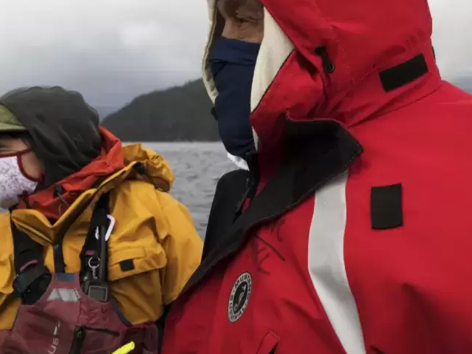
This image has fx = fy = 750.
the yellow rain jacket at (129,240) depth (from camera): 1.5 m
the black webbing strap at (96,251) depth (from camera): 1.5 m
